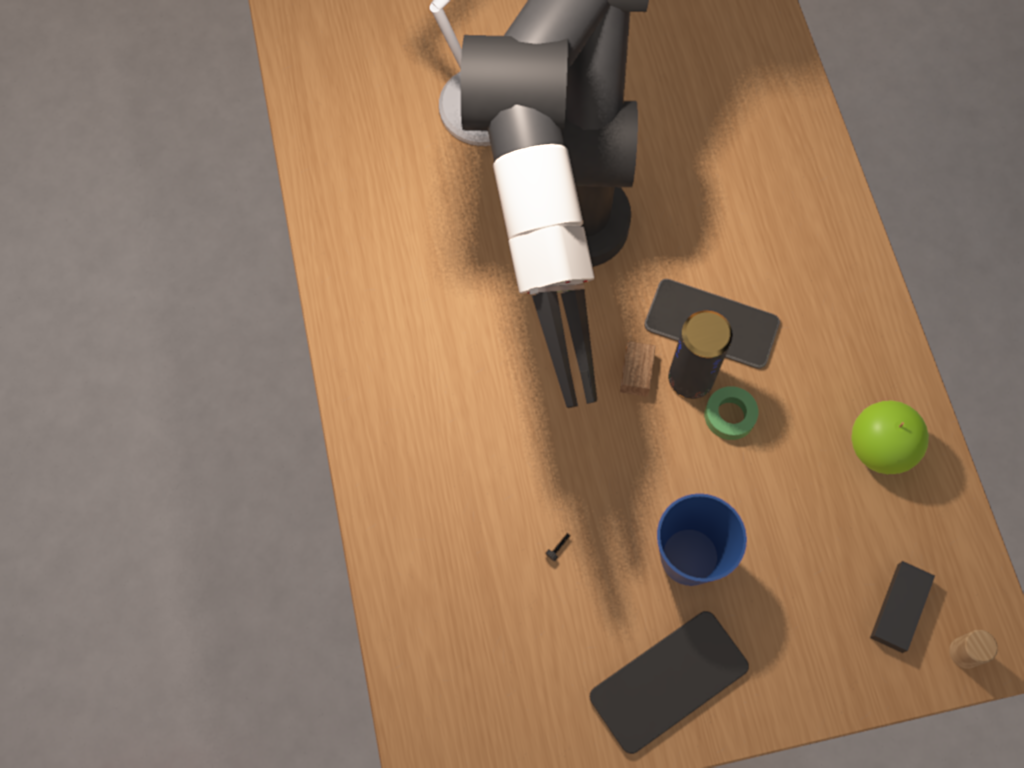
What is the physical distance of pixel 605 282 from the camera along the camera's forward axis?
54.60 inches

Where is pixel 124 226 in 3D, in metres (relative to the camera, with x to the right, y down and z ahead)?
(-0.826, -0.336, 2.492)

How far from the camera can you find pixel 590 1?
3.626ft

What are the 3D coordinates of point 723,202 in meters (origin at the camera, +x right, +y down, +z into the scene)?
(0.258, -0.221, 1.424)

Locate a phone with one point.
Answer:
(741,316)

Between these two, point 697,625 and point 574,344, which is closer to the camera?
point 574,344

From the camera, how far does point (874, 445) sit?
4.091 ft

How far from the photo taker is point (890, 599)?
1.231 metres

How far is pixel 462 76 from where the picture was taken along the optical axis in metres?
1.086

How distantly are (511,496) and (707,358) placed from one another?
26.6 centimetres

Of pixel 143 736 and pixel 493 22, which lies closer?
pixel 493 22

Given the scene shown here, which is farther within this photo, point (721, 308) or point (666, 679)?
point (721, 308)

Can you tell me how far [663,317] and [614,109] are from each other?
272mm

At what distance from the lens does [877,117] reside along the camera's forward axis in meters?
2.573

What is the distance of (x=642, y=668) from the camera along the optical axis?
1.218m

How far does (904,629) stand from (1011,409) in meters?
1.270

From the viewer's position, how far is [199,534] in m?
2.251

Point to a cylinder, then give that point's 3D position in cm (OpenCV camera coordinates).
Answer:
(973, 649), at (46.7, 26.8, 118.2)

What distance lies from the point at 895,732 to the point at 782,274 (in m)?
1.111
